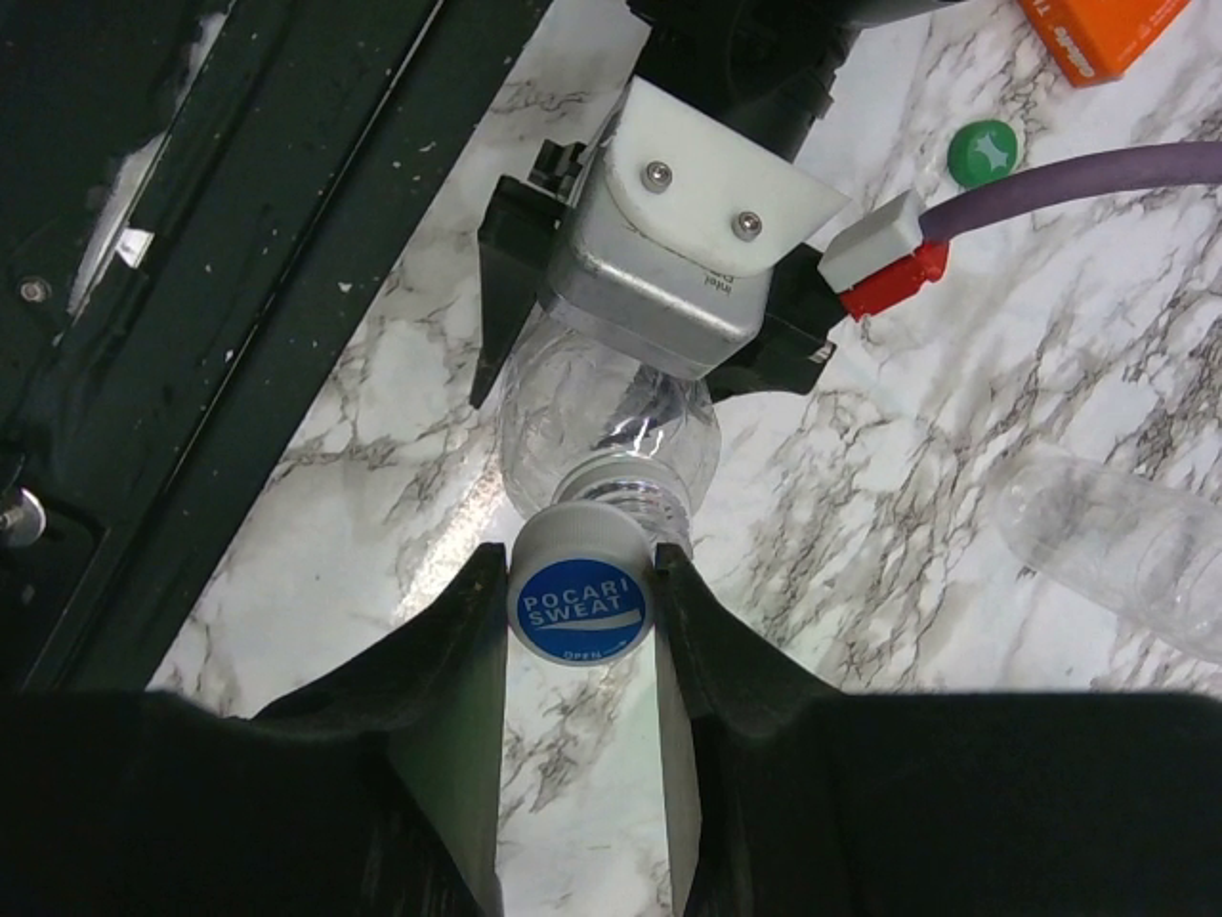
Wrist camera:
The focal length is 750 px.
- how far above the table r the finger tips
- 21.2 cm.
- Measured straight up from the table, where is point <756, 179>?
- 19.9 cm.
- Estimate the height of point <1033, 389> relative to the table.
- 0.0 cm.
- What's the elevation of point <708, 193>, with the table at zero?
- 20.3 cm.
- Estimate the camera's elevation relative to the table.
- 34.9 cm.
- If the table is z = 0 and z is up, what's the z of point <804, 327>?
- 20.6 cm.
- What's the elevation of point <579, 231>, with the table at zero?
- 20.7 cm.
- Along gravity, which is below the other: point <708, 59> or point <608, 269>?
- Point <708, 59>.
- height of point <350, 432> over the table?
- 0.0 cm.
